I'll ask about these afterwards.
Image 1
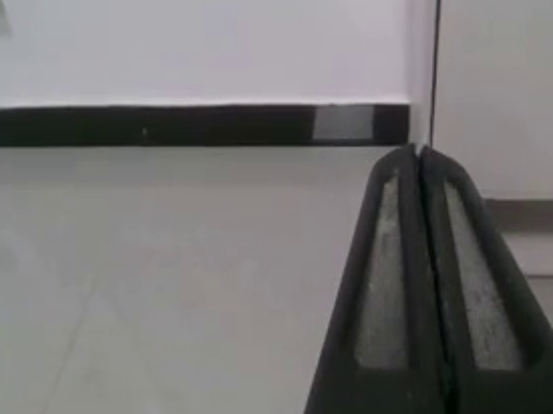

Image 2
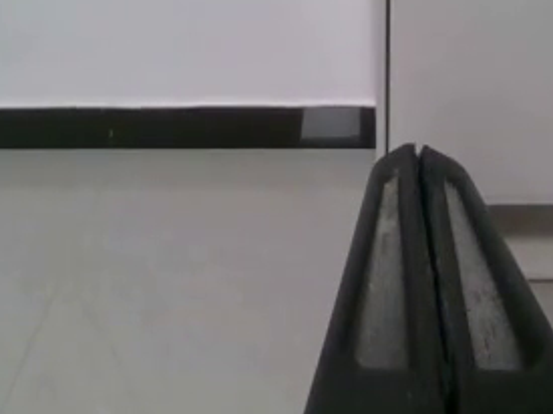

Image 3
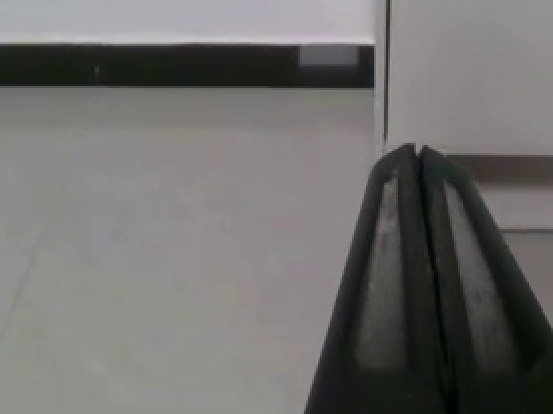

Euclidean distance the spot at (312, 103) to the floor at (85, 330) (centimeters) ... 41.7
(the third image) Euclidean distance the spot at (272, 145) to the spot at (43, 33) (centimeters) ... 34.6
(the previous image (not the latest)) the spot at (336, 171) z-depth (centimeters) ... 95.4
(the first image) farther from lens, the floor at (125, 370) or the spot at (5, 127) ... spot at (5, 127)
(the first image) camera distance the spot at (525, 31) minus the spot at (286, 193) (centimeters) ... -37.1
